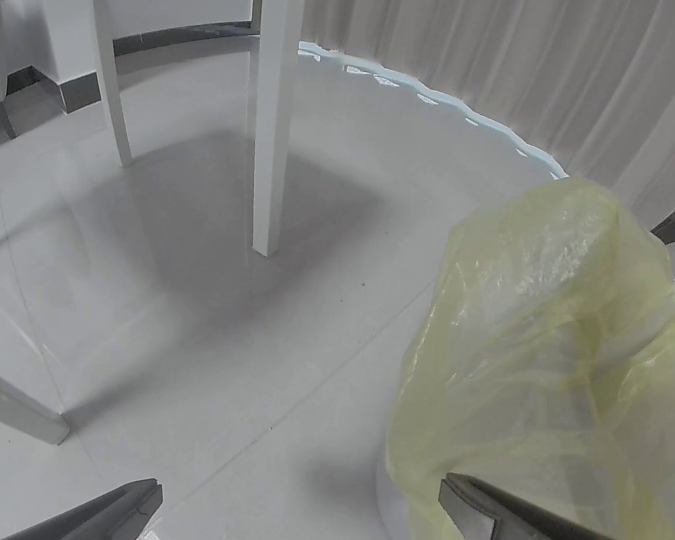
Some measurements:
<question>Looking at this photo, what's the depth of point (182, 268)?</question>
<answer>That's 14.4 inches.</answer>
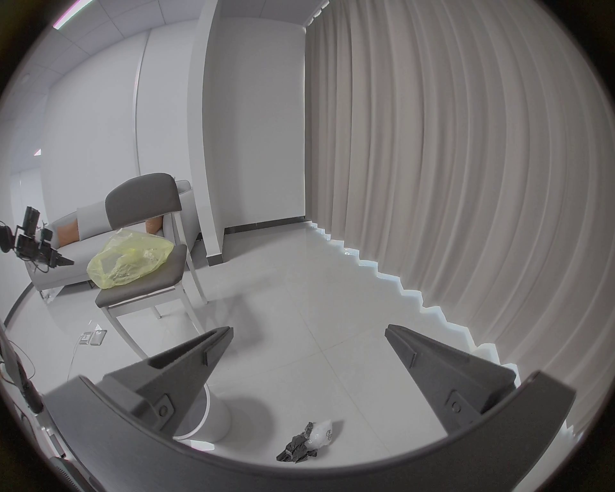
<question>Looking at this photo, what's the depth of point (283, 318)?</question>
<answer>That's 34.2 inches.</answer>
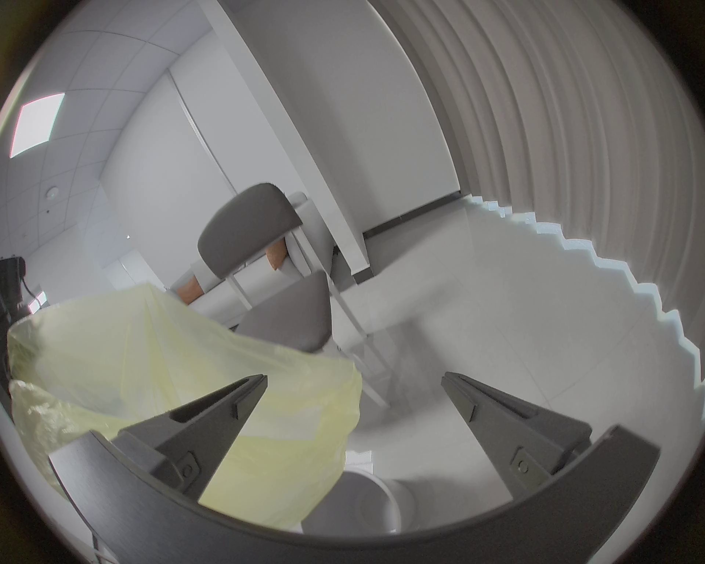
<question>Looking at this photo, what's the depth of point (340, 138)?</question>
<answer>That's 55.7 inches.</answer>
